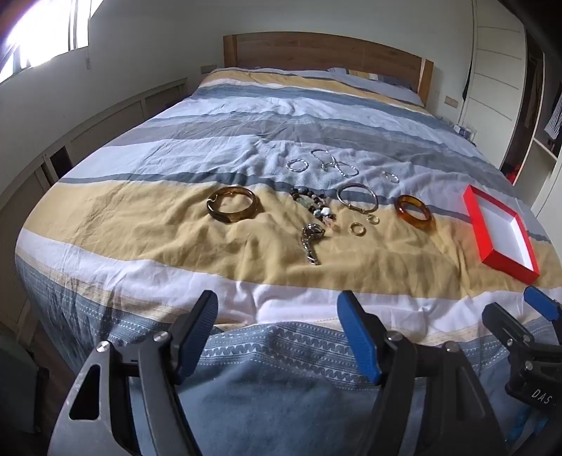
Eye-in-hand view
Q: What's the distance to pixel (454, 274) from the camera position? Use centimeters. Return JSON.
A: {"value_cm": 22.8}
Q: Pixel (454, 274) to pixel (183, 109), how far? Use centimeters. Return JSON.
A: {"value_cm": 104.0}
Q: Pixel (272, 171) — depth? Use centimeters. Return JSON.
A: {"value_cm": 37.8}
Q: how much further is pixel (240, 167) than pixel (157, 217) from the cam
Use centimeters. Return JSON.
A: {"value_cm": 8.2}
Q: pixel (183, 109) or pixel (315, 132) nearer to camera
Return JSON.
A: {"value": "pixel (315, 132)"}
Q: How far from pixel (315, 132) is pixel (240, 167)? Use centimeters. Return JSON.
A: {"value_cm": 27.5}
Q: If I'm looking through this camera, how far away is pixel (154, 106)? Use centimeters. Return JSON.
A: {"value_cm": 133.6}
